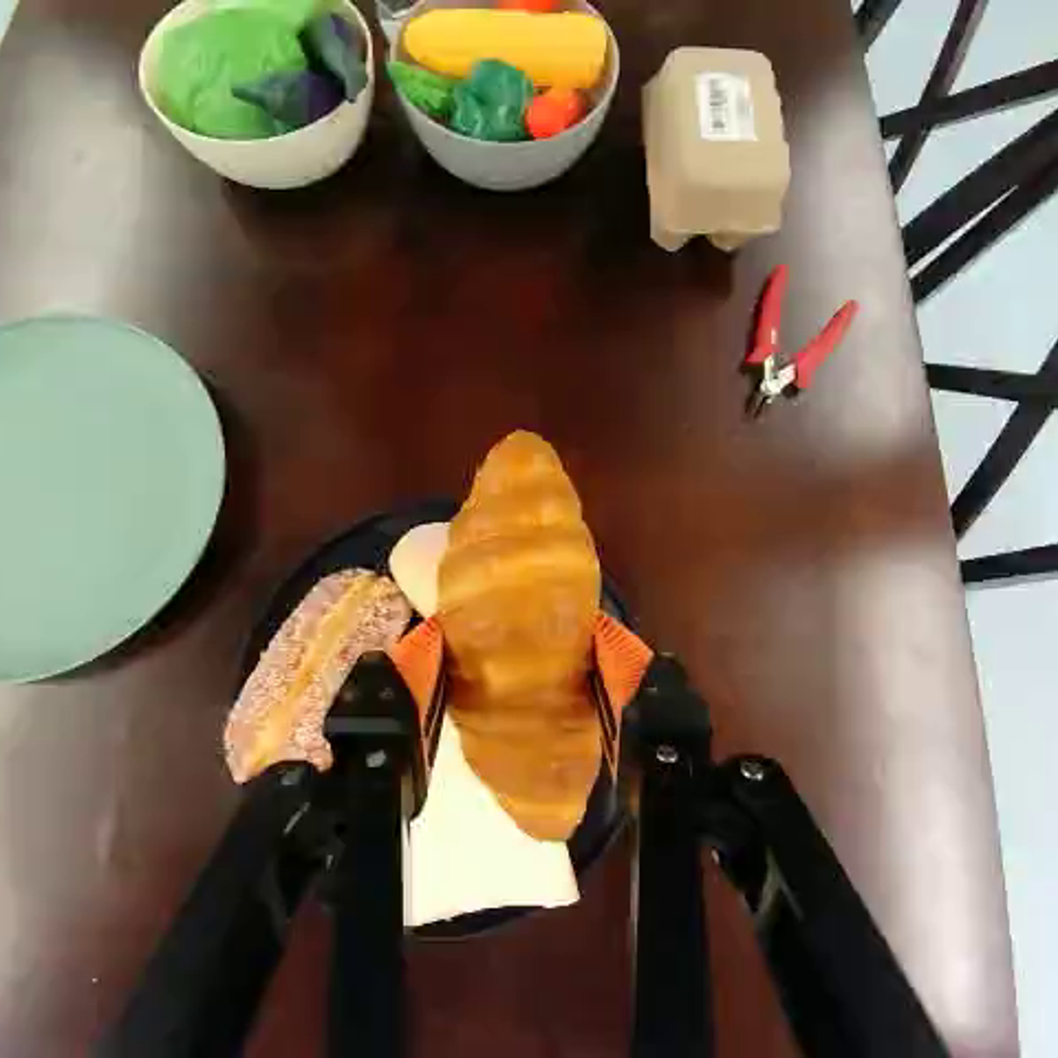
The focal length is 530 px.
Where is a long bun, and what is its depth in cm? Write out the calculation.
Pixel: (289, 695)
Endpoints: (258, 774), (373, 571)
Span in the image = √((373 − 258)² + (774 − 571)²) = 233 px
Real span ≈ 12.6 cm
Depth = focal length × real span / span in the image = 530 × 12.6 / 233 = 28.7 cm
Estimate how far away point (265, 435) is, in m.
0.380
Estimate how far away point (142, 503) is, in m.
0.356
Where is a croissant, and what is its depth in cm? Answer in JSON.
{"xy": [525, 554], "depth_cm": 17.2}
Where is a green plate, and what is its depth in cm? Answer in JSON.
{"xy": [31, 499], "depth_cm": 35.4}
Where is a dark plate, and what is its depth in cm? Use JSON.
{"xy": [369, 536], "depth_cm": 35.6}
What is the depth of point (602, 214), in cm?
43.1
